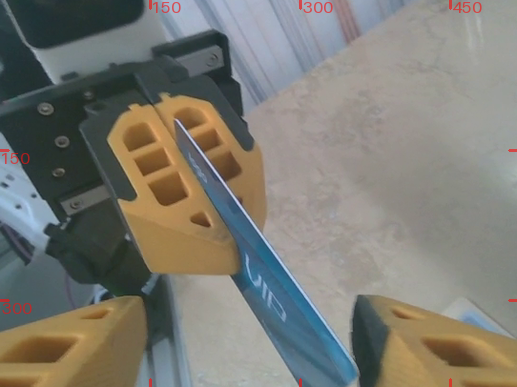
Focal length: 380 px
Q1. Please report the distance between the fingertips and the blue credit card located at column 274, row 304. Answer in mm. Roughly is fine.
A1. 9 mm

